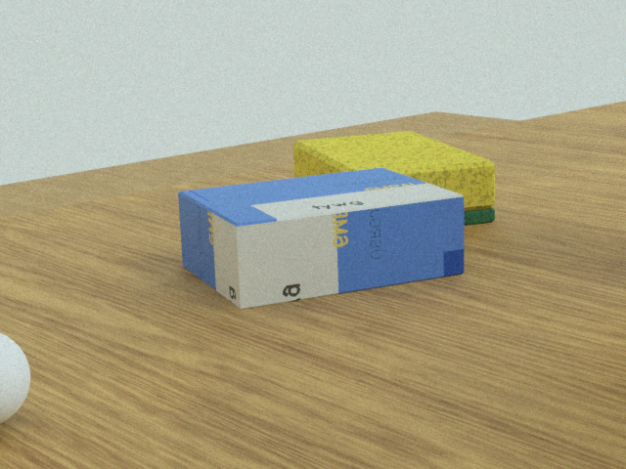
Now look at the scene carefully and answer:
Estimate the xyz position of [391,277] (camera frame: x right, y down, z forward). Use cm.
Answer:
(2.7, 1.5, 41.6)

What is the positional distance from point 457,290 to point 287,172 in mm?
238

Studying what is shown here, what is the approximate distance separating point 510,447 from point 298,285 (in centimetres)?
13.4

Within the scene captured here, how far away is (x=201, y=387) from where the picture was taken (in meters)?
0.329

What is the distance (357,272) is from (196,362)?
83 millimetres

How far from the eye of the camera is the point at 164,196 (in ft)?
1.910

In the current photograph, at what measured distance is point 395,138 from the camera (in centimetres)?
56.5

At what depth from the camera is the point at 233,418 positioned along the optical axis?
12.05 inches

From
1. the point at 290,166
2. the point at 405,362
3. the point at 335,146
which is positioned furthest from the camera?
the point at 290,166

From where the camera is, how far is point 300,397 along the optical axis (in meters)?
0.319

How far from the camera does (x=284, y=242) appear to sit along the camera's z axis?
0.397 meters

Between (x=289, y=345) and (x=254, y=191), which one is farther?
(x=254, y=191)

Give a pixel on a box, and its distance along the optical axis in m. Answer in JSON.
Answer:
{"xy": [320, 235], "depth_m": 0.402}

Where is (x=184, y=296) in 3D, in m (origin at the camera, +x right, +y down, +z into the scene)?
(-0.045, 0.022, 0.415)

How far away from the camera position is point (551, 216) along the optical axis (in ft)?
1.681

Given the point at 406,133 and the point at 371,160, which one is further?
the point at 406,133

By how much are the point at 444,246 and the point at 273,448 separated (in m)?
0.154

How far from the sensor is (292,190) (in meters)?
0.440
